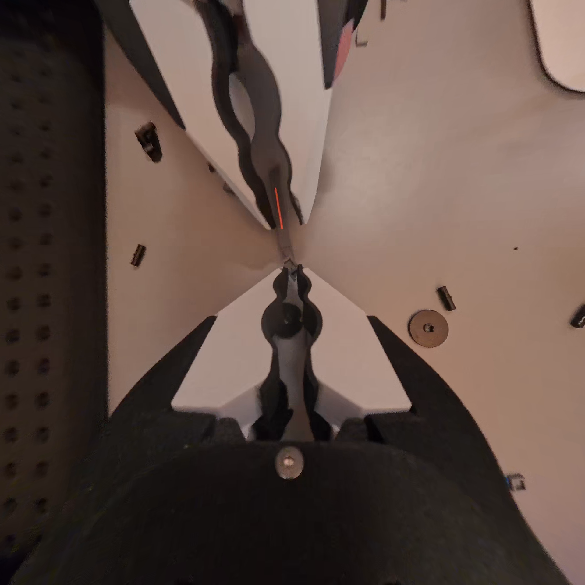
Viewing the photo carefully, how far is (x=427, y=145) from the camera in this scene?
0.172 m

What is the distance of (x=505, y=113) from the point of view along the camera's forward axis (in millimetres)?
168

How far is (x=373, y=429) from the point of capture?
0.060m

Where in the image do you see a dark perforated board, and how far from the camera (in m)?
[31, 285], 0.170 m

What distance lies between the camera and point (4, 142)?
183 millimetres

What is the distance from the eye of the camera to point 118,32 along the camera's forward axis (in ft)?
0.314

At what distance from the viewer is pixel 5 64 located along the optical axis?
18.9cm

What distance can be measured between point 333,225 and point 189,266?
0.110 metres

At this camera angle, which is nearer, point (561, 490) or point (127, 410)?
point (127, 410)

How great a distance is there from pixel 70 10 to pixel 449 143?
30.7 centimetres

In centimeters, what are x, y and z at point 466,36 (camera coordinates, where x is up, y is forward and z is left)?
(18.3, 17.6, -12.5)

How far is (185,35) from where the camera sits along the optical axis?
93 mm

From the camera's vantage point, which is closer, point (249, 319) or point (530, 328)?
point (249, 319)

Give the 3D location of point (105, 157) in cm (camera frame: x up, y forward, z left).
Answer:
(10.8, 19.7, 15.0)

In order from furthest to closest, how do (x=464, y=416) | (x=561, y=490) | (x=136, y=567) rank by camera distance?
(x=561, y=490) → (x=464, y=416) → (x=136, y=567)

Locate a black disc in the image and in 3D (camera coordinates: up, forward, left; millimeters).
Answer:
(427,328), at (-23, 159, -88)

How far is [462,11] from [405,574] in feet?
0.992

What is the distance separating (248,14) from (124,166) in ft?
0.523

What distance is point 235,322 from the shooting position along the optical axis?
0.091m
